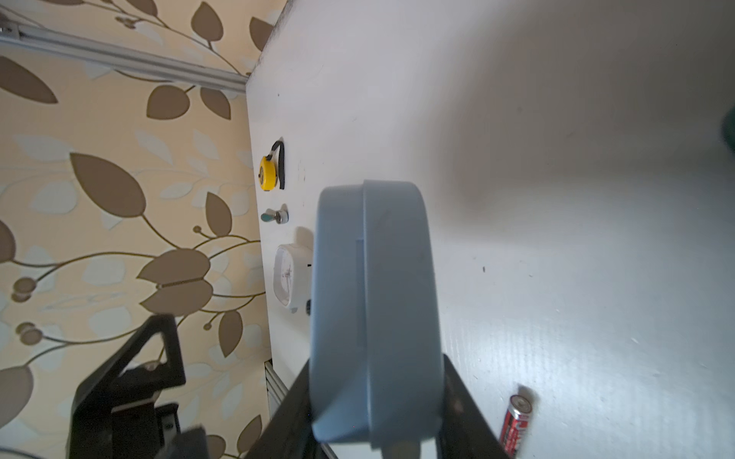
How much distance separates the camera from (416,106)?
22.1 cm

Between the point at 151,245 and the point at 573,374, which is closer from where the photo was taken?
the point at 573,374

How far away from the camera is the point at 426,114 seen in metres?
0.213

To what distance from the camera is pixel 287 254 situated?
1.421 ft

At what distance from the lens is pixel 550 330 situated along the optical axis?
0.512ft

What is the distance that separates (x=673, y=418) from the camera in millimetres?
120

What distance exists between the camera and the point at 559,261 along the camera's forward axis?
0.490 ft

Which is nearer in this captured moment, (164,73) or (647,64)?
(647,64)

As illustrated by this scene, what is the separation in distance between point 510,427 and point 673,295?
0.118 metres

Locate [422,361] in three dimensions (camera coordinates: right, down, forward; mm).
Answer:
(13, 35, 71)

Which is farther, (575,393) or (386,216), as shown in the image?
(575,393)

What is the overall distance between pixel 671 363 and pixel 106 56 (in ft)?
2.956

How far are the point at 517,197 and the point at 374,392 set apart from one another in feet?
0.474

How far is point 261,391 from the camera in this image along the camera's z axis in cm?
75.0

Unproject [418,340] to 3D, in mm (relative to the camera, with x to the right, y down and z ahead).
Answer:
(13, 30, 72)

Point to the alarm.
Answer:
[289, 276]

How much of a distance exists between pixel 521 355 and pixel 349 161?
0.239 m

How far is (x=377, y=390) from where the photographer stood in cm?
6.9
